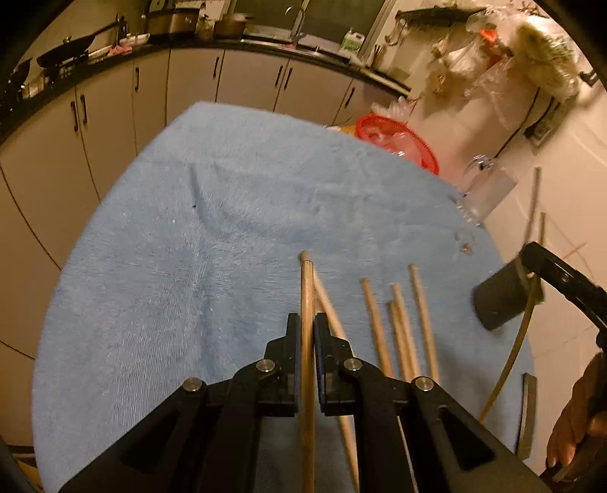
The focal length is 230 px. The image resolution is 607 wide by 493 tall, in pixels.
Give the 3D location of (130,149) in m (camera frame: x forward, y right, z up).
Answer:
(0.884, -0.919, 0.590)

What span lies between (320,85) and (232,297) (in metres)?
1.317

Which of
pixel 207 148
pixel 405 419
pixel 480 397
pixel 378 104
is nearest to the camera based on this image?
pixel 405 419

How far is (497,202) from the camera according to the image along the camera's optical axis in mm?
363

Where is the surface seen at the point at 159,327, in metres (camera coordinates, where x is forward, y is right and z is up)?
(0.136, -0.100, -0.047)

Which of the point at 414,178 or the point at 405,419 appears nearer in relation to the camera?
the point at 405,419

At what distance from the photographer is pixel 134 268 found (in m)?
0.151

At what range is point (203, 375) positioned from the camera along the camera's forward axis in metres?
0.130

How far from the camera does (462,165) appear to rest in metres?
0.645

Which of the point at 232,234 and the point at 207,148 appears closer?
the point at 232,234

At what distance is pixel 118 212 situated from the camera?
0.170m

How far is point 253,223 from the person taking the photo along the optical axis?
214 mm

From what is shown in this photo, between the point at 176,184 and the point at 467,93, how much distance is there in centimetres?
100.6

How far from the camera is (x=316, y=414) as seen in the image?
13.8cm

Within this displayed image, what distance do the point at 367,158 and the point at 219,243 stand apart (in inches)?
12.50

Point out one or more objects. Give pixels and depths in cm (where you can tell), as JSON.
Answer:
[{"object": "dark cylindrical holder", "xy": [500, 299], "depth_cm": 21.8}, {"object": "blue towel", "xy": [189, 265], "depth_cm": 17.0}, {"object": "wooden chopstick", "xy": [306, 280]}]

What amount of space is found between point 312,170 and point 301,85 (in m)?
1.116

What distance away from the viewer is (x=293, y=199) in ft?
0.823
